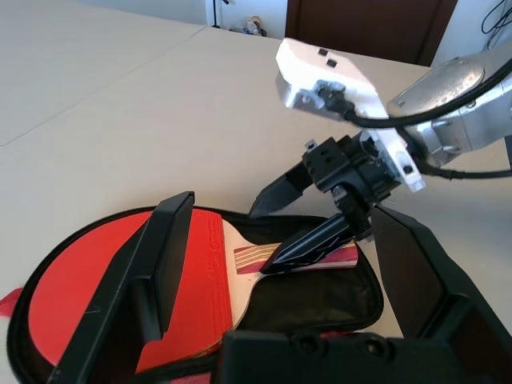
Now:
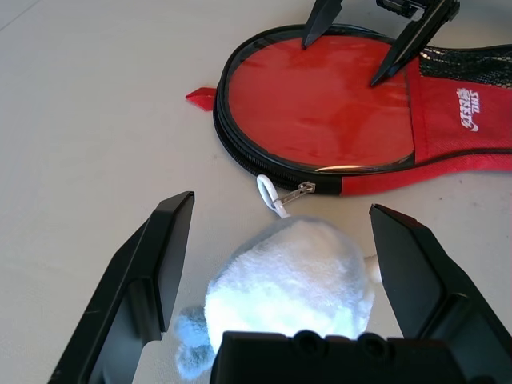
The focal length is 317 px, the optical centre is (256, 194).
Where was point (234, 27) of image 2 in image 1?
[68, 209]
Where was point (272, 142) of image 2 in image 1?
hidden
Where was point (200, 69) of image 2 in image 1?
[21, 264]
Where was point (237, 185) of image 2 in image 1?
out of view
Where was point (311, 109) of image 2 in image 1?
hidden
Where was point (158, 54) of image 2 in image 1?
out of view
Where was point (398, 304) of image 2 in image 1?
on the gripper
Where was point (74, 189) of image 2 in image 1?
out of view
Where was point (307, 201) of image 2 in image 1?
out of view
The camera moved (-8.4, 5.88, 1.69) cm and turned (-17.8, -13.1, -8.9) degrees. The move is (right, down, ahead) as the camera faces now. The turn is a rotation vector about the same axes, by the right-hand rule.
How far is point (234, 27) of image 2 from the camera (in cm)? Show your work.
In image 1: (68, 209)
Lens distortion: small
Without the rotation = (68, 209) rotated by (17.8, 13.1, 8.9) degrees = (157, 89)
Shift in x = 157 - 234 = -77 px
Pixels from centre = 157 - 256 = -99 px
Depth = (focal length × move right - pixels from centre × move ahead) / shift = (317 × (-8.4) - (-99) × 1.69) / (-77) = (-2662.8 - (-167.31)) / (-77) = -2495.49 / (-77) = 32.4 cm
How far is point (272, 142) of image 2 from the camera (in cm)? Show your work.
In image 1: hidden, so can't triangulate
Depth ≈ 23.2 cm
